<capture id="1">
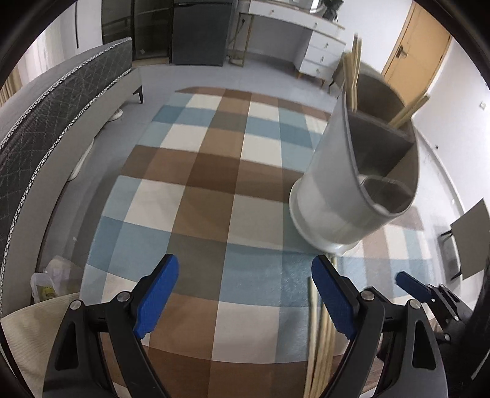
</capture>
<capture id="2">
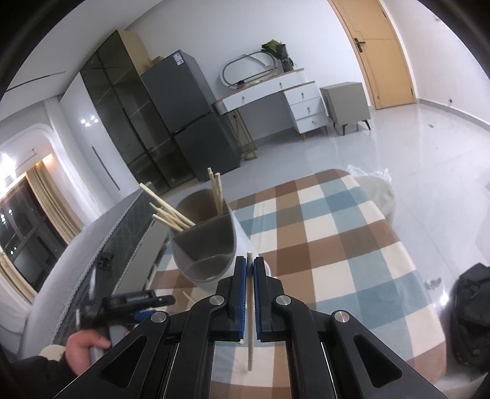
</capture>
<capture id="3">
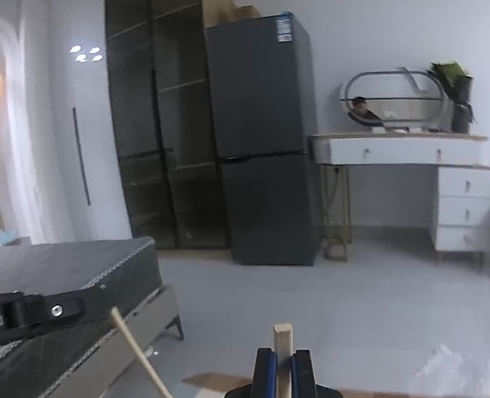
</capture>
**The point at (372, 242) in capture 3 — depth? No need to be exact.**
2137 millimeters.

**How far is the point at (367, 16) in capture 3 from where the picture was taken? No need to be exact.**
1949 millimeters.

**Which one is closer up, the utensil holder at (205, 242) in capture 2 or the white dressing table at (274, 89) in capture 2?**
The utensil holder.

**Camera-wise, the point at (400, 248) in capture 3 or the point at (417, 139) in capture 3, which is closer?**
The point at (417, 139) in capture 3.

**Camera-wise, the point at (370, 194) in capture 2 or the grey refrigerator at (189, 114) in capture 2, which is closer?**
The point at (370, 194) in capture 2.

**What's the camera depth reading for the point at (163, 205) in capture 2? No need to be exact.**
278 millimeters.

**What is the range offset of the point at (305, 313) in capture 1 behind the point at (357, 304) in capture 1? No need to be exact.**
110 millimeters.

